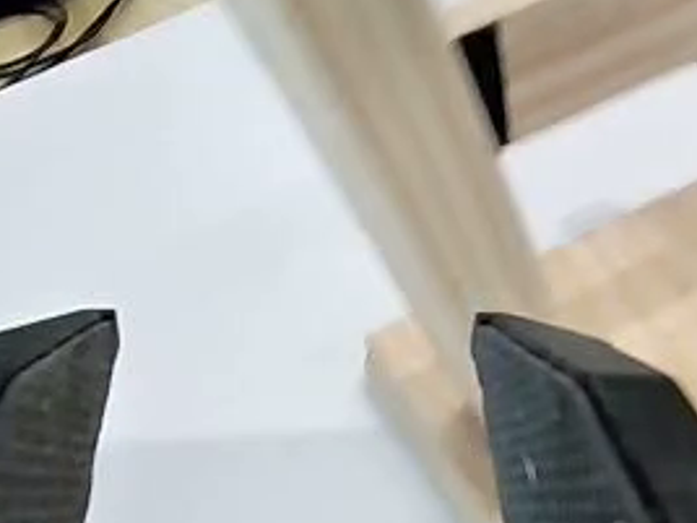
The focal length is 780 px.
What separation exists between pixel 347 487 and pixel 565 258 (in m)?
0.095

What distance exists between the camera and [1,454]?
0.066 m

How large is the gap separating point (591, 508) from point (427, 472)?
16.9 cm

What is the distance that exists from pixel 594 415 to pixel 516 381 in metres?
0.017

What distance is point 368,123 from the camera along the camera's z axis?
125 mm

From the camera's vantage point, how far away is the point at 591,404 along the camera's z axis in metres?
0.068

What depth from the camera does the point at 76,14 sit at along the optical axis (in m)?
0.453

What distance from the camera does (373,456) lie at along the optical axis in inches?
9.33

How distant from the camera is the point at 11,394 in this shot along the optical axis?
2.74 inches

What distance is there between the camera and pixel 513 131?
140 millimetres

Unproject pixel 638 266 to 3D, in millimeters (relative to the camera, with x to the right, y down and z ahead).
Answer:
(84, 2, 236)

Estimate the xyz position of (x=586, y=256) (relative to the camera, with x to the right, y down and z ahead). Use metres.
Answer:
(0.071, -0.001, 0.241)

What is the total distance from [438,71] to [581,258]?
13.1 cm

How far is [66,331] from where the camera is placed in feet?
0.287

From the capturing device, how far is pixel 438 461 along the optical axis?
0.220m

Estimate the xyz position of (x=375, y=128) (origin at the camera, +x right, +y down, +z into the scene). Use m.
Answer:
(0.004, -0.021, 0.126)
